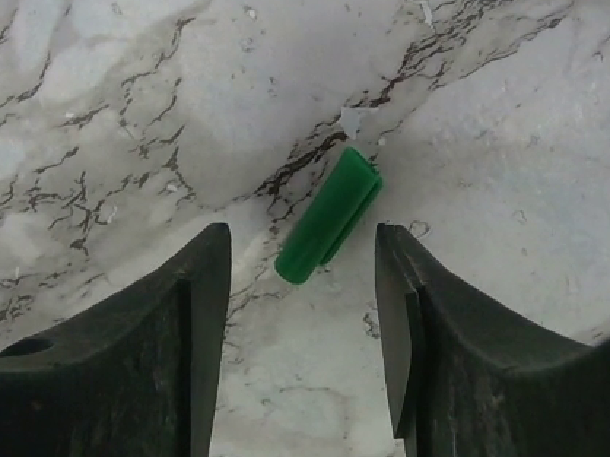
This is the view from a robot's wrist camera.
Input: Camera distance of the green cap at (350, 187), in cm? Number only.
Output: 15.4
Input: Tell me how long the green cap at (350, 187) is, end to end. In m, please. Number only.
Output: 0.042
